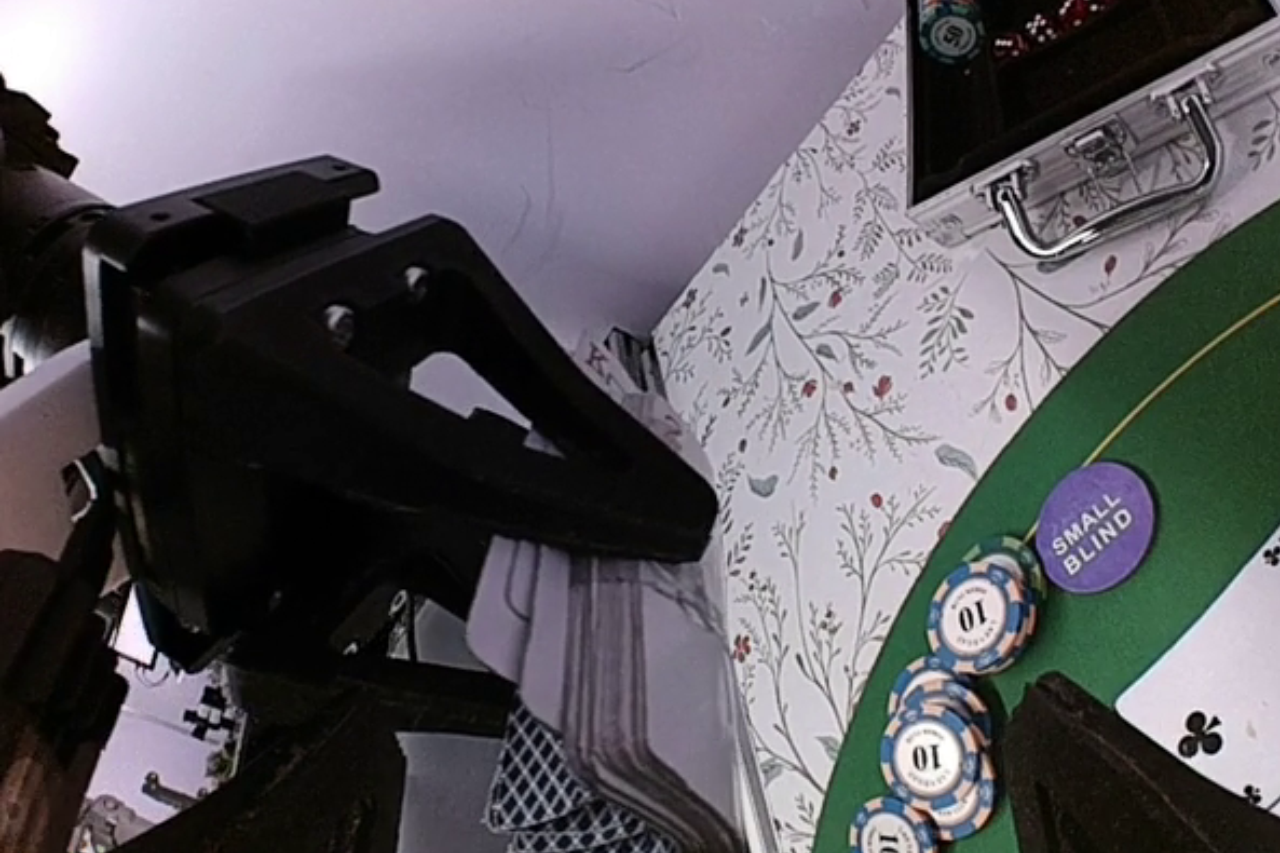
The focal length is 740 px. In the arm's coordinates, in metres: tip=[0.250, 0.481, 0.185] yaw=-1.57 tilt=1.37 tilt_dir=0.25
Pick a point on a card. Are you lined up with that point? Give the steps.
Card: at (1274, 672)
Where the gripper would land if lowered straight down: (705, 731)
Gap right in the image ~ 0.047 m
Gap up in the image ~ 0.013 m
Image right, in the arm's axes = (cos(yaw), sin(yaw)) = (cos(-1.57), sin(-1.57)) = (0.001, -1.000)
Image up, in the arm's axes = (-sin(yaw), cos(yaw)) = (1.000, 0.001)
Move = gap right * image right + gap up * image up = 0.047 * (0.001, -1.000) + 0.013 * (1.000, 0.001) = (0.013, -0.047) m
Target = tip + move = (0.250, 0.481) + (0.013, -0.047) = (0.263, 0.434) m
Length of the move = sqrt(0.013**2 + (-0.047)**2) = 0.049 m
Lined up (within 0.02 m)? 0.049 >= 0.02, so no
